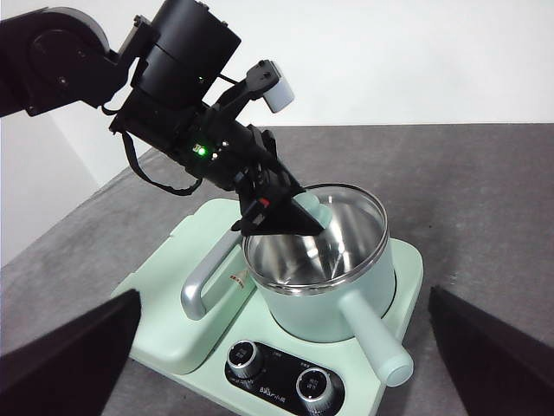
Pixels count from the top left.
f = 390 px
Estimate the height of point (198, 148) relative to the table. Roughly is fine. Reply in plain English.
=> Its height is 279 millimeters.
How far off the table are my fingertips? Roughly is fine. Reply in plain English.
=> The tips are 322 millimeters up.
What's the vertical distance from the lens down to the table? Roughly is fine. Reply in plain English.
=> It's 418 millimeters up.
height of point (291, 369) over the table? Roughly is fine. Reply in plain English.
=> It's 58 millimeters up.
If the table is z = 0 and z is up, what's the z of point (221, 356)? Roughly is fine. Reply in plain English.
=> It's 54 millimeters up.
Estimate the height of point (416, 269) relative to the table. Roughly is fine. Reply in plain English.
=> Its height is 55 millimeters.
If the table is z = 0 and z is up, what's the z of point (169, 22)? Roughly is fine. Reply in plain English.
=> It's 372 millimeters up.
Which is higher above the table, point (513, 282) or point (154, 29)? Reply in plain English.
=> It's point (154, 29).
